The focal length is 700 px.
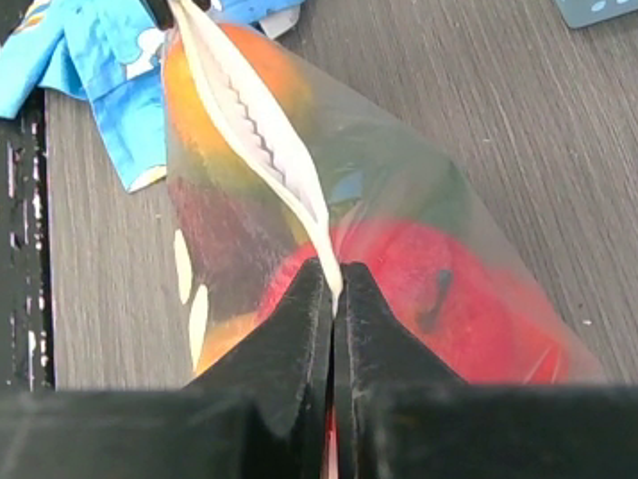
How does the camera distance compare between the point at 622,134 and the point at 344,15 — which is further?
the point at 344,15

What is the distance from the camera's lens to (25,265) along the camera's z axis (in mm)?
432

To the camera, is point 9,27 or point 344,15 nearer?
point 344,15

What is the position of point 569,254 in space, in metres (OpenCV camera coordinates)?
(0.132, 0.008, 0.367)

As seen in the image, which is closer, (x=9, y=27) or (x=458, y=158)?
(x=458, y=158)

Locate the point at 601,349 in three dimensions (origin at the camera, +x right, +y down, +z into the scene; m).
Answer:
(0.142, 0.055, 0.350)

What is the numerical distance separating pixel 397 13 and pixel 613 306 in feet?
0.71

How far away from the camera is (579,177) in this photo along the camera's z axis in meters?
0.38

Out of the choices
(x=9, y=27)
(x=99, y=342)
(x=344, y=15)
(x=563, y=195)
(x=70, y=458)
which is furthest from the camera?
(x=9, y=27)

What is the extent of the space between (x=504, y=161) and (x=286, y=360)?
0.32m

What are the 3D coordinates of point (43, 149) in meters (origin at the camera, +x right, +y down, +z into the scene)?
(-0.179, -0.059, 0.459)

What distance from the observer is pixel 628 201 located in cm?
36.9

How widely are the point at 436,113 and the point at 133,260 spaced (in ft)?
0.65

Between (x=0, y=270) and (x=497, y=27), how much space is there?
33.6cm

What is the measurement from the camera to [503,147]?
39.2 centimetres

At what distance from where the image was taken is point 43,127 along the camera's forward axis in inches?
18.27

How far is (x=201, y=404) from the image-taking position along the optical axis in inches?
1.45

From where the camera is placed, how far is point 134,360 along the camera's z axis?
0.40 metres

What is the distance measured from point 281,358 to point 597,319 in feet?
0.99

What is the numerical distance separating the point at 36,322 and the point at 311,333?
358 mm

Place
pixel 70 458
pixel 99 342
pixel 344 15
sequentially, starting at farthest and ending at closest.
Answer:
pixel 344 15 → pixel 99 342 → pixel 70 458

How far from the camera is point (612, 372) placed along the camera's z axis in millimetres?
346

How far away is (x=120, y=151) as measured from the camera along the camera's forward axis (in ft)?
1.43
